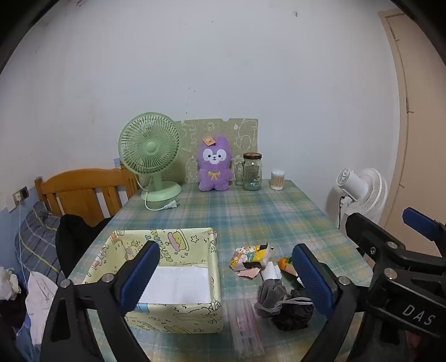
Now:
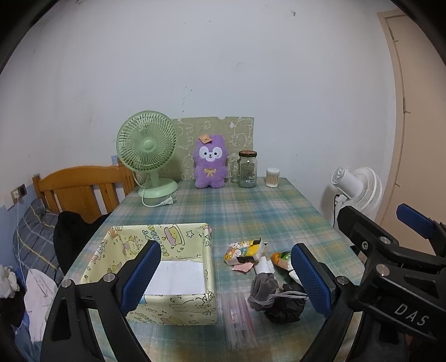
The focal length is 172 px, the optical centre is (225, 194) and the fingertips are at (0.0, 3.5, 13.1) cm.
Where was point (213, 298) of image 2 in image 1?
[219, 308]
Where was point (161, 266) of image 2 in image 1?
[164, 271]
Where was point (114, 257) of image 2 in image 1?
[115, 262]
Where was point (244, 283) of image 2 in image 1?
[251, 289]
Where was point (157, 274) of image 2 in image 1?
[160, 280]
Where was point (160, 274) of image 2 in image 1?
[163, 281]
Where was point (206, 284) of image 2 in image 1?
[212, 292]
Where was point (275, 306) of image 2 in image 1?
[283, 313]
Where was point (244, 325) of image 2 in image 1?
[251, 333]
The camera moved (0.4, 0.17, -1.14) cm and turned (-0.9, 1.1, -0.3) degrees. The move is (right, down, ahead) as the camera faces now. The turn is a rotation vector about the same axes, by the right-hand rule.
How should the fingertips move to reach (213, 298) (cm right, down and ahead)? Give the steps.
In image 1: (219, 308)
Lens distortion: too large to triangulate
Depth ≈ 17.8 cm
Right of the camera ≈ -1.4 cm
Down from the camera ≈ 12.5 cm
From the fingertips = (right, down, depth) - fingertips = (-1.4, 12.5, 17.8) - (0.0, 3.5, 13.1) = (-1.4, 9.0, 4.7) cm
Between the fingers? no
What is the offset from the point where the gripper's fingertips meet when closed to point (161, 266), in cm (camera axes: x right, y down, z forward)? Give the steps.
In image 1: (164, 271)
Lens distortion: too large to triangulate
Depth ≈ 31.2 cm
Right of the camera ≈ -13.0 cm
Down from the camera ≈ 14.6 cm
From the fingertips = (right, down, depth) - fingertips = (-13.0, 14.6, 31.2) - (0.0, 3.5, 13.1) = (-13.0, 11.1, 18.1) cm
Between the fingers? no
